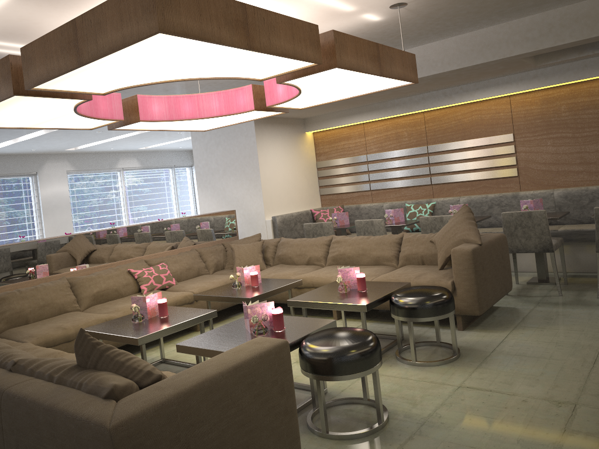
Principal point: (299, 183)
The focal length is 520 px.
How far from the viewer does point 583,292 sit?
455cm

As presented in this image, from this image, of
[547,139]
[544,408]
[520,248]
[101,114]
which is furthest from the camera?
[547,139]

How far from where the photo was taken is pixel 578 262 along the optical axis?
5306 mm

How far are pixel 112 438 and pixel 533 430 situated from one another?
6.12 ft

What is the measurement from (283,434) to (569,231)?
433 centimetres

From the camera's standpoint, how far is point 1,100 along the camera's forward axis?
9.61 feet

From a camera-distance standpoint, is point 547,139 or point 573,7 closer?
point 573,7

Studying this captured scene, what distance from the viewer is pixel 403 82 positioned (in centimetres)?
391

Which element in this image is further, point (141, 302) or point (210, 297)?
point (210, 297)

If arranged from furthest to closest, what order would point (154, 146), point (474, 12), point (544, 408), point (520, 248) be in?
point (154, 146)
point (520, 248)
point (474, 12)
point (544, 408)

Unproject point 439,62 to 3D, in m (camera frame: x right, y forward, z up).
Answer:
(1.41, 5.19, 1.22)

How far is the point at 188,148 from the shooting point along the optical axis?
44.3ft

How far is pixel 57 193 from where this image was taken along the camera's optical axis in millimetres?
11208

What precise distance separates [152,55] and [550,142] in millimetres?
4878

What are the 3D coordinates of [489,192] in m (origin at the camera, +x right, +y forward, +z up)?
(2.30, 6.26, -0.10)

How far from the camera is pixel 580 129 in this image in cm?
562

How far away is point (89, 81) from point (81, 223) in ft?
32.3

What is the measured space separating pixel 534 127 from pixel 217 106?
3.66m

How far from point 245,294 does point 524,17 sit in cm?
348

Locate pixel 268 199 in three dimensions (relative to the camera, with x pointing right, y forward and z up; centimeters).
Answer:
(-41, 684, -20)

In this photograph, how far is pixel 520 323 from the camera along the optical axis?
388 centimetres

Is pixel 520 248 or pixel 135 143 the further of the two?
pixel 135 143

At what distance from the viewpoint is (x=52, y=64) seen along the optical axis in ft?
8.39
